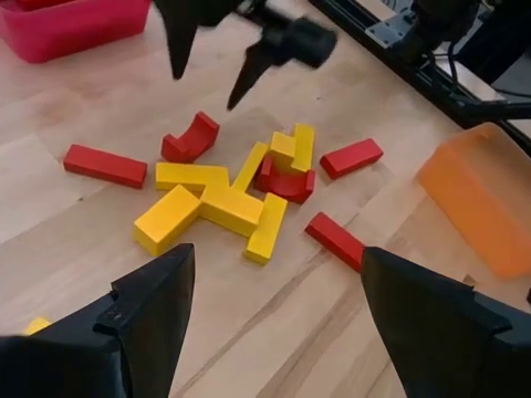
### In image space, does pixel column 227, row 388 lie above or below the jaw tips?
Below.

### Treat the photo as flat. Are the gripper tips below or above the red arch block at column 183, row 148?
Below.

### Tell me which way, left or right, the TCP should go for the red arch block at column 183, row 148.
Left.

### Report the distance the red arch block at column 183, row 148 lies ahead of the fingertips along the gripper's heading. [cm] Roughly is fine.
28 centimeters.

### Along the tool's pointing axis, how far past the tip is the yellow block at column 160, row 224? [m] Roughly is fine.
0.20 meters.

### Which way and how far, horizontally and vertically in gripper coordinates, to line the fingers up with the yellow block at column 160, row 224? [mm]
Left by 85 millimeters, down by 72 millimeters.

